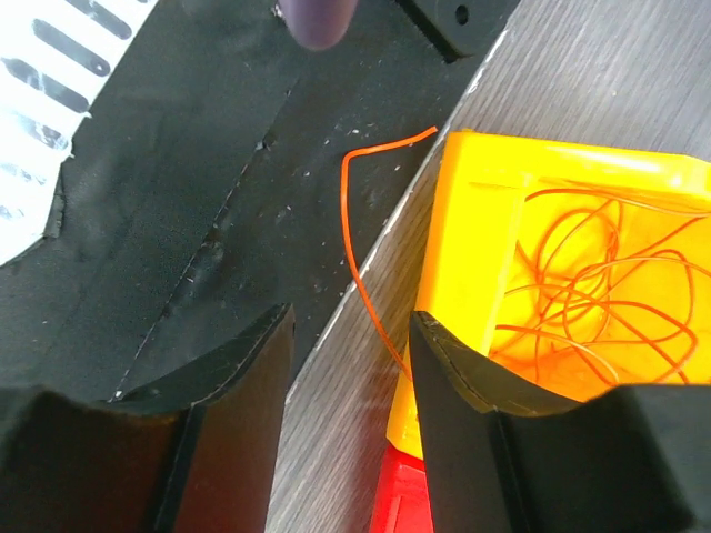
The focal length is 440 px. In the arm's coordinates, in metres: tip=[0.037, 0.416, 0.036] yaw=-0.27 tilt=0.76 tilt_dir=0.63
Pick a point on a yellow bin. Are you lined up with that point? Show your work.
Yellow bin: at (537, 217)
Spot straight below the gripper: (322, 298)
Gap right in the image ≈ 0.114 m
Gap up in the image ≈ 0.021 m
Image right, in the arm's axes = (cos(yaw), sin(yaw)) = (cos(-0.27), sin(-0.27)) = (0.964, -0.267)
Image up, in the arm's axes = (-sin(yaw), cos(yaw)) = (0.267, 0.964)
Move = gap right × image right + gap up × image up = 0.114 × (0.964, -0.267) + 0.021 × (0.267, 0.964) = (0.116, -0.010) m
Goal = tip + move = (0.037, 0.416) + (0.116, -0.010) = (0.153, 0.406) m
Distance to move = √(0.116² + (-0.010)²) = 0.116 m
Lined up (within 0.02 m)? 0.116 ≥ 0.02, so no
